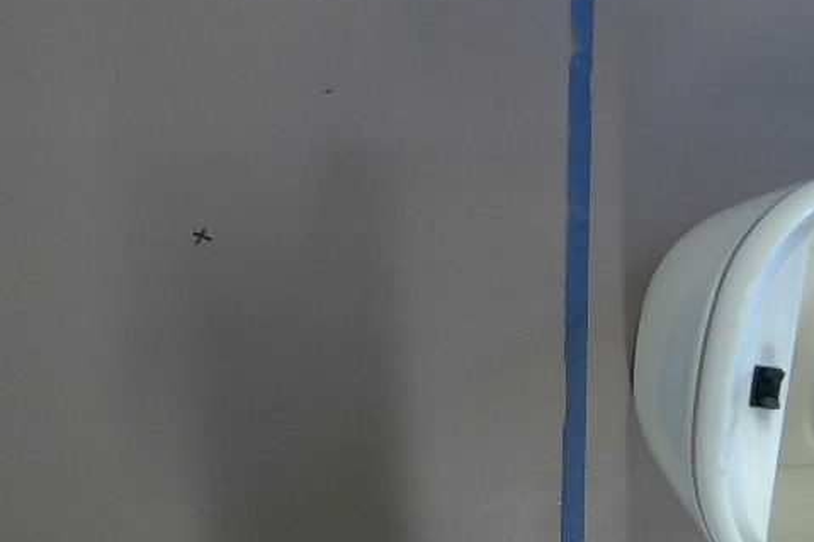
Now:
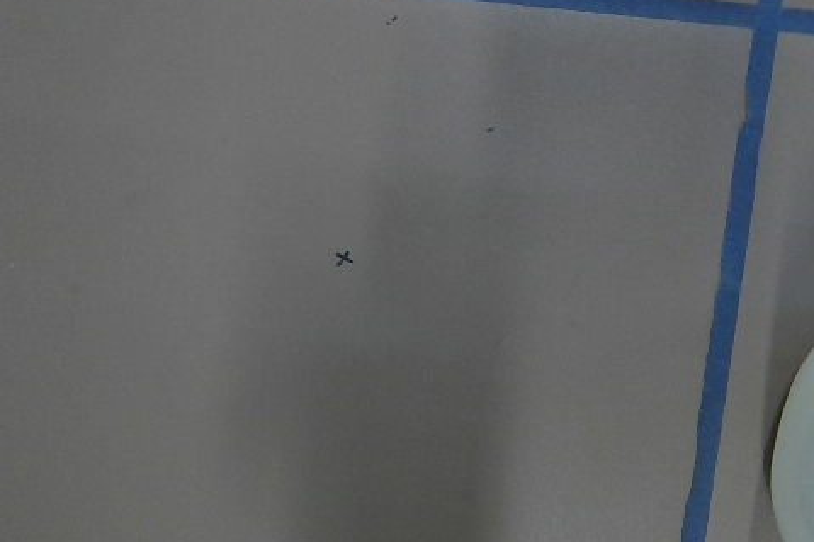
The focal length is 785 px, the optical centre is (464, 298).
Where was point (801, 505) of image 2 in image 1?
[652, 414]
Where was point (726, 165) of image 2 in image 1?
[561, 99]
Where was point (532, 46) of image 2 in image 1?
[359, 3]
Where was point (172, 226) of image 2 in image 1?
[25, 226]
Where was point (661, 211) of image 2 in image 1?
[505, 151]
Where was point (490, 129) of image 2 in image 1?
[328, 91]
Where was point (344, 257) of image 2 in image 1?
[201, 235]
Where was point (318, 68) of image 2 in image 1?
[149, 49]
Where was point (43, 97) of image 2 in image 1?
out of view
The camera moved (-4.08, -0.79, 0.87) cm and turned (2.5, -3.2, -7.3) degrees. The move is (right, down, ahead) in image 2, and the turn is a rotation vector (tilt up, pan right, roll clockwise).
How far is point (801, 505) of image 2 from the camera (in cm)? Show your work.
Match in image 1: (652, 414)
Lens distortion: small
Corrected for the turn = (652, 414) rotated by (-2.5, 3.2, 7.3) degrees = (682, 478)
Shift in x = 682 - 801 = -119 px
Pixels from centre = 682 - 464 = 218 px
Depth = (focal length * move right - pixels from centre * move ahead) / shift = (785 * (-4.08) - 218 * 0.87) / (-119) = (-3202.8 - 189.66) / (-119) = -3392.46 / (-119) = 28.5 cm
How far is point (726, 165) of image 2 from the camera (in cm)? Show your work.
Match in image 1: (561, 99)
Lens distortion: small
Corrected for the turn = (561, 99) rotated by (-2.5, 3.2, 7.3) degrees = (627, 150)
Shift in x = 627 - 726 = -99 px
Pixels from centre = 627 - 464 = 163 px
Depth = (focal length * move right - pixels from centre * move ahead) / shift = (785 * (-4.08) - 163 * 0.87) / (-99) = (-3202.8 - 141.81) / (-99) = -3344.61 / (-99) = 33.8 cm
